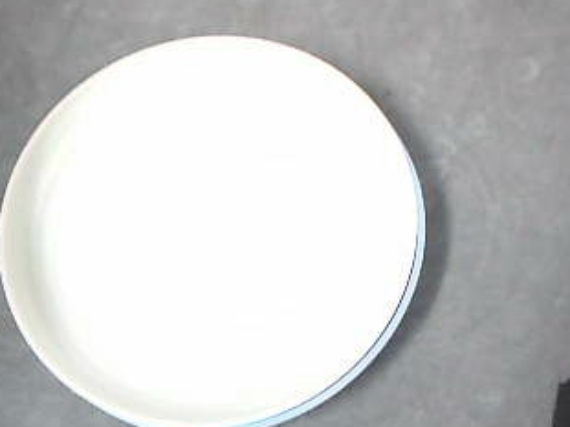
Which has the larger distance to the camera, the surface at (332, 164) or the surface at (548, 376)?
the surface at (332, 164)
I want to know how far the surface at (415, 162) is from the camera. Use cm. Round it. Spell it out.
forty-three centimetres
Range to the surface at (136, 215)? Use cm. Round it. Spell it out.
forty-three centimetres
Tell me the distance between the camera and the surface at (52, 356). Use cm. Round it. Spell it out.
thirty-eight centimetres
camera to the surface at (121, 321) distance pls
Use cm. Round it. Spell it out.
forty centimetres
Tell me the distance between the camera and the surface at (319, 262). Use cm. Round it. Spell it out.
forty-one centimetres
